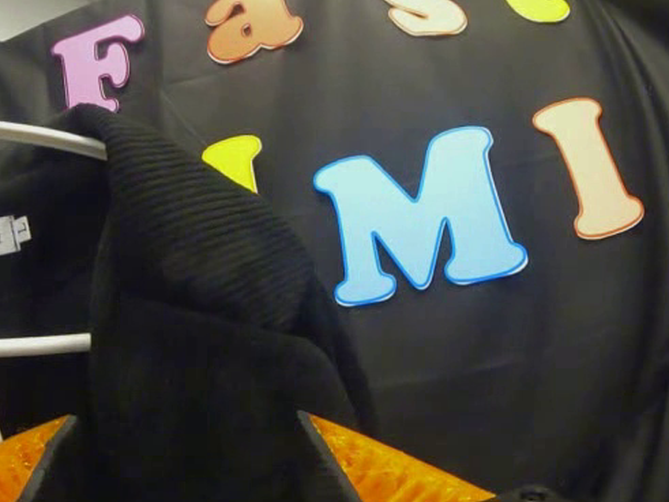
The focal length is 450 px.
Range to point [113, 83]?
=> 88.6 centimetres
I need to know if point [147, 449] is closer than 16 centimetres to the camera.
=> yes
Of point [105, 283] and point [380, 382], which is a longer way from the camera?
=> point [380, 382]
